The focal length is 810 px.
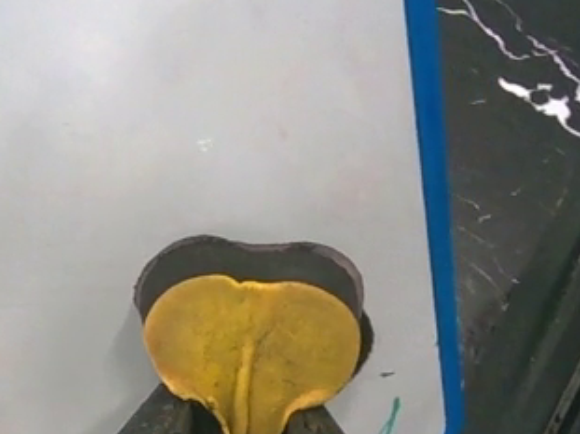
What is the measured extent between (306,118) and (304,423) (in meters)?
0.046

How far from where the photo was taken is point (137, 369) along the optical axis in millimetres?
128

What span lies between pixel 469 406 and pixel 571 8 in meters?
0.147

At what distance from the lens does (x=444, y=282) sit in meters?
0.153

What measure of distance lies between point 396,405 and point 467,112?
14.0cm

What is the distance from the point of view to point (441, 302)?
6.10 inches

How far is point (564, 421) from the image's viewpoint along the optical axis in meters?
0.253

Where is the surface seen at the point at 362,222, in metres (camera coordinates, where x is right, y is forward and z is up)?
(0.012, 0.137, -0.001)

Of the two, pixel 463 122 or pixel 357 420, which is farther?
pixel 463 122

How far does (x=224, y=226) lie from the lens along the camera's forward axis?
128 millimetres

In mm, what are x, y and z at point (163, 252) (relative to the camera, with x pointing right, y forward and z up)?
(-20, 126, -6)

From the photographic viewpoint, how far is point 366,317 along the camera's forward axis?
0.139 m

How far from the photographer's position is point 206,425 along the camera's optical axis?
0.126 meters

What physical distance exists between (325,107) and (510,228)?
0.155 meters

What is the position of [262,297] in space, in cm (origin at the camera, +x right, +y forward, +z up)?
(-0.4, 12.2, -1.2)

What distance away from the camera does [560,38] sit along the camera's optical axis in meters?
0.292

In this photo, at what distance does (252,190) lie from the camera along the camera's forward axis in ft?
0.419
